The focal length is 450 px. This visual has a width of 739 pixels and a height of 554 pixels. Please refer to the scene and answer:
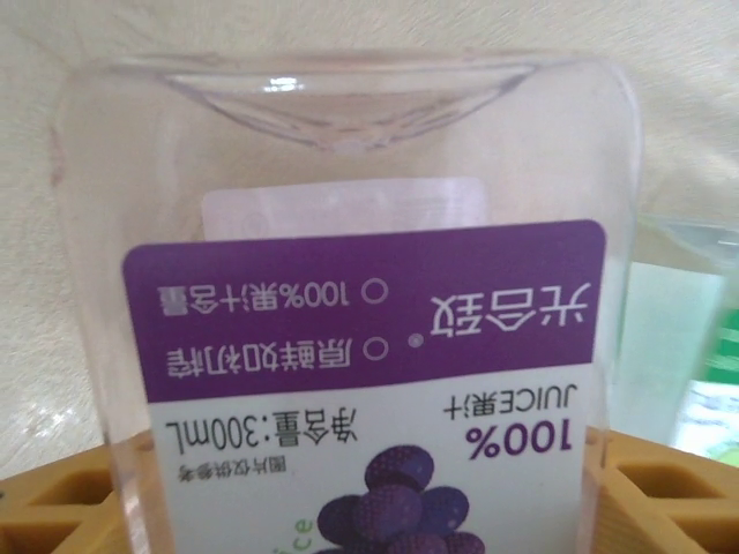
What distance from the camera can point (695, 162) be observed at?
0.133 meters

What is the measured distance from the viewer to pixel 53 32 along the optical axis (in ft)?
0.315

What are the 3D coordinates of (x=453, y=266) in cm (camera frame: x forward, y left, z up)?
(5.1, -1.0, 0.1)

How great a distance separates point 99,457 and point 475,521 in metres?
0.062

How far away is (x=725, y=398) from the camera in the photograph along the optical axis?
0.323 feet

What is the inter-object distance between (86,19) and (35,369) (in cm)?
8.2

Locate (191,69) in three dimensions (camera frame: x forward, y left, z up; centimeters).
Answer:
(10.1, 3.9, 4.6)

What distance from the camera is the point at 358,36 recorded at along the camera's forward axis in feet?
0.355

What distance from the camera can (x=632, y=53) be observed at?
0.402ft

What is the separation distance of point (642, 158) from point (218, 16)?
0.391ft

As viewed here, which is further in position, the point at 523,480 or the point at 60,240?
the point at 60,240

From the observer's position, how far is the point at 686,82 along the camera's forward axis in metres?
0.127

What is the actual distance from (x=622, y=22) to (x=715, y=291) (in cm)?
7.6

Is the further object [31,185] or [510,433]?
[31,185]

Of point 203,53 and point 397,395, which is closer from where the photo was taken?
point 397,395

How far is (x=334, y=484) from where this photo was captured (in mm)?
54

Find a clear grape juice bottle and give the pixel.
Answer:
(370, 290)

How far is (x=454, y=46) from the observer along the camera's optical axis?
113 mm
